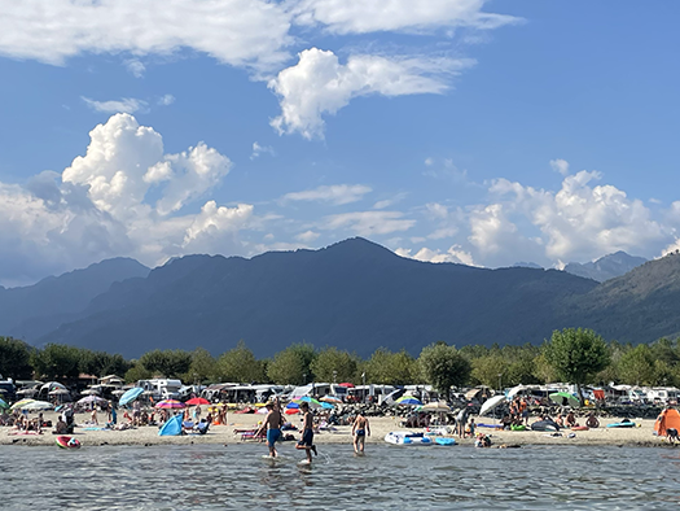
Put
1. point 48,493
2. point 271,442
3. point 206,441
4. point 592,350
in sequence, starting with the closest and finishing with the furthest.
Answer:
1. point 48,493
2. point 271,442
3. point 206,441
4. point 592,350

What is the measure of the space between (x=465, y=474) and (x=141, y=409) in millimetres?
32370

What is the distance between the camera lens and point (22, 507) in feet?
60.4

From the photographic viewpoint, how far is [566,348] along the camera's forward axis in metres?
75.2

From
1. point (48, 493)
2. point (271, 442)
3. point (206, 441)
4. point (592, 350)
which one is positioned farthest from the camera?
point (592, 350)

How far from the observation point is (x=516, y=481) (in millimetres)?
24269

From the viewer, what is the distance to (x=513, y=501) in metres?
20.1

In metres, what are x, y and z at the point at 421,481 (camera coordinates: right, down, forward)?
(2.44, 6.82, 23.91)

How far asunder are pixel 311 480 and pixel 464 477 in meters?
4.95

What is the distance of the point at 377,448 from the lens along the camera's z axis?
36.0 metres

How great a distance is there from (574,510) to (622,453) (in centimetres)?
1773

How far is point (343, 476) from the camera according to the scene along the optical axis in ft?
82.1

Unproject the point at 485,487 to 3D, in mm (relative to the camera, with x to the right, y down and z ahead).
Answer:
(4143, 6640, 22867)

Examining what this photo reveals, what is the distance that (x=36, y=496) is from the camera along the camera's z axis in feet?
66.7

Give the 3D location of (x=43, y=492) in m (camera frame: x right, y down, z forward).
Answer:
(-8.11, 6.47, 21.08)

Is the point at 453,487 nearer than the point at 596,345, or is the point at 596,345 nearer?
the point at 453,487

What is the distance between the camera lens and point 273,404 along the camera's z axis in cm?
2932

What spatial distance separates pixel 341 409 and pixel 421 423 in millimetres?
15085

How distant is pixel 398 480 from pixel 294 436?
15.0 metres

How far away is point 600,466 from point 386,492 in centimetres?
1150

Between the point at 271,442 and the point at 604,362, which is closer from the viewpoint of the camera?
the point at 271,442

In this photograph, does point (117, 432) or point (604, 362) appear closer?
point (117, 432)

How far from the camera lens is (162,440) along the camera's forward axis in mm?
38752
